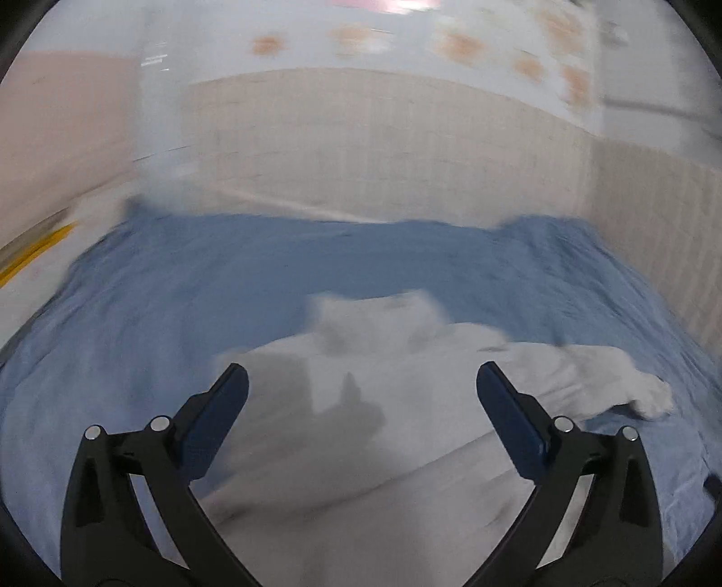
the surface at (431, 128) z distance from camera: 1.09 m
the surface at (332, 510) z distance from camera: 0.22 m
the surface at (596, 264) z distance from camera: 0.99 m
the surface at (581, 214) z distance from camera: 1.31 m
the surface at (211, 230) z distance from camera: 0.89 m
